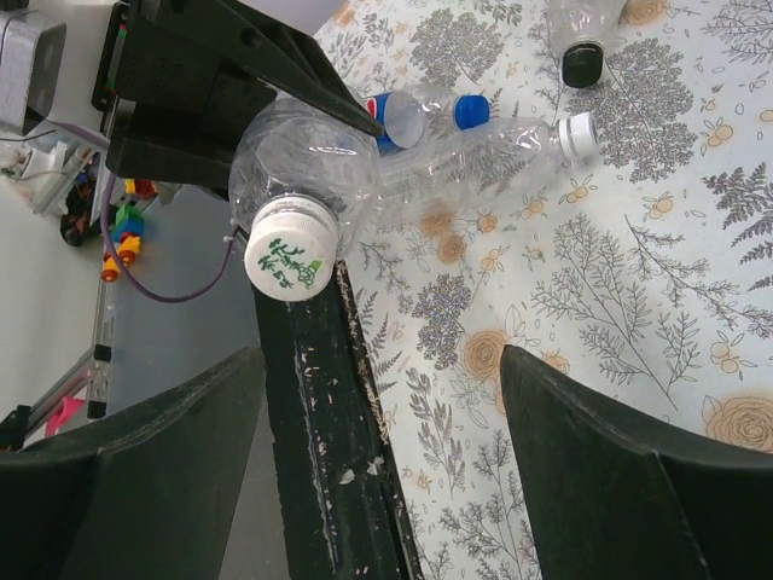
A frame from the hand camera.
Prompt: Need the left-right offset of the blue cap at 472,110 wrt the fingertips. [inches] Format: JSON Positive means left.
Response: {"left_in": -2.9}

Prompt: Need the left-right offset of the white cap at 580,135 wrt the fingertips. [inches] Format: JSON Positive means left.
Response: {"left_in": -5.4}

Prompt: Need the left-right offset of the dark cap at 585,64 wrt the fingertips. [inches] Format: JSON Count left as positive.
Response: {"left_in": -6.0}

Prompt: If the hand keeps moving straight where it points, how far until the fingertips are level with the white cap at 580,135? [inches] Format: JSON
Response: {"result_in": 8.6}

